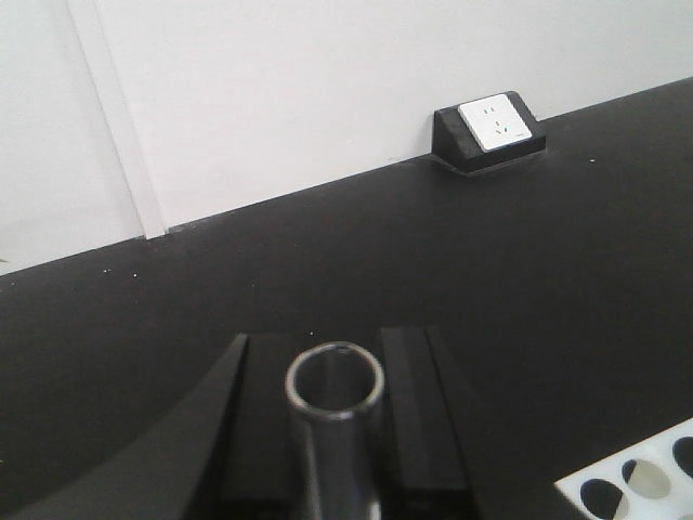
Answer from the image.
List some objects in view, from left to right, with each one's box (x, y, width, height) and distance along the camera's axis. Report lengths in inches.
black power outlet box: [432, 91, 114, 86], 30.7 in
white rack with holes: [555, 419, 138, 101], 11.2 in

